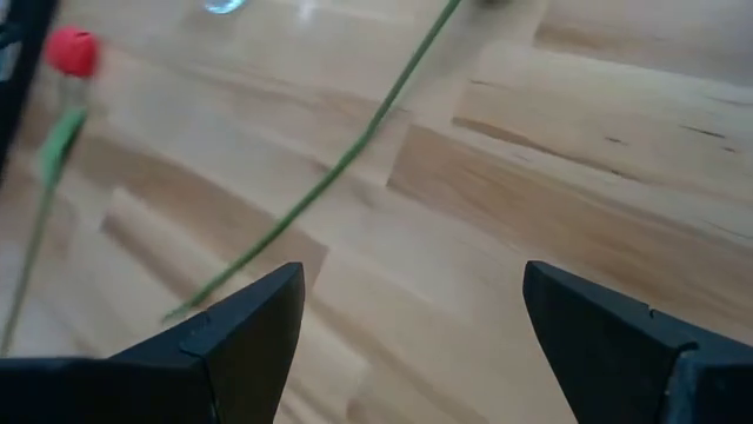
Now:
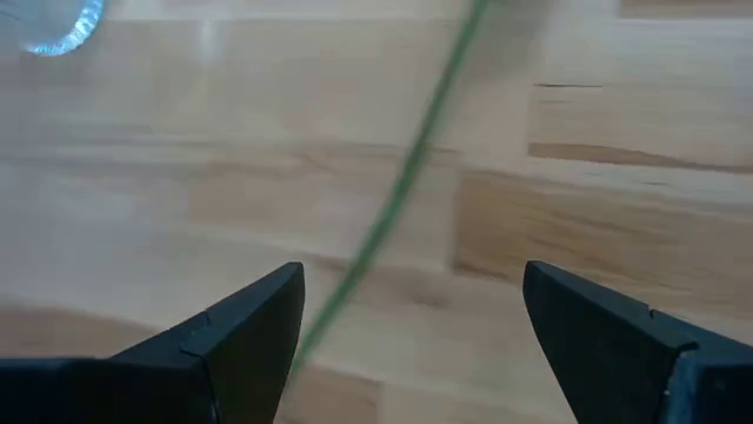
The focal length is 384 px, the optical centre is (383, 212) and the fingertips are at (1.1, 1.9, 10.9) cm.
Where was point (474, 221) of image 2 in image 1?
[408, 159]
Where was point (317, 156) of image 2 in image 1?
[332, 98]
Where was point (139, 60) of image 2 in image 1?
[263, 24]
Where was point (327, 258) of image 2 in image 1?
[318, 163]
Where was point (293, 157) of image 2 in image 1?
[319, 97]
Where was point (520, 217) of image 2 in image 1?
[436, 162]
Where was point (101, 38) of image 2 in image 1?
[249, 7]
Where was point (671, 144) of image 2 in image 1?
[541, 135]
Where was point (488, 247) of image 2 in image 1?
[412, 177]
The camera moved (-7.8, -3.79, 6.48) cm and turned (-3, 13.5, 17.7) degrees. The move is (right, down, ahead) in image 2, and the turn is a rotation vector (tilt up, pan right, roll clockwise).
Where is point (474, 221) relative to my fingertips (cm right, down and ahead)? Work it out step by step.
Same point in image 1: (408, 159)
Lens distortion: small
With the camera's turn undone = (408, 159) rotated by (3, -13.5, -17.7) degrees = (297, 146)
Disparity in x = 297 - 474 = -177 px
Pixels from centre = 297 - 383 = -86 px
Depth = (focal length * move right - pixels from centre * move ahead) / disparity = (384 * (-7.8) - (-86) * 6.48) / (-177) = (-2995.2 - (-557.28)) / (-177) = -2437.92 / (-177) = 13.8 cm
Right of the camera = (x - centre x) * depth / focal length = (474 - 383) * 13.8 / 384 = 3.3 cm
Down from the camera = (y - centre y) * depth / focal length = (221 - 212) * 13.8 / 384 = 0.3 cm
From the fingertips = (right, down, depth) - fingertips = (3.3, 0.3, 13.8) - (1.1, 1.9, 10.9) = (2.2, -1.6, 2.9) cm
Between the fingers? no
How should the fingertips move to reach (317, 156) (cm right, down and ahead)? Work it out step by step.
Same point in image 1: (332, 98)
Lens distortion: small
With the camera's turn undone = (332, 98) rotated by (3, -13.5, -17.7) degrees = (195, 104)
Disparity in x = 195 - 317 = -122 px
Pixels from centre = 195 - 383 = -188 px
Depth = (focal length * move right - pixels from centre * move ahead) / disparity = (384 * (-7.8) - (-188) * 6.48) / (-122) = (-2995.2 - (-1218.24)) / (-122) = -1776.96 / (-122) = 14.6 cm
Right of the camera = (x - centre x) * depth / focal length = (317 - 383) * 14.6 / 384 = -2.5 cm
Down from the camera = (y - centre y) * depth / focal length = (156 - 212) * 14.6 / 384 = -2.1 cm
From the fingertips = (right, down, depth) - fingertips = (-2.5, -2.1, 14.6) - (1.1, 1.9, 10.9) = (-3.6, -4.0, 3.7) cm
Between the fingers? no
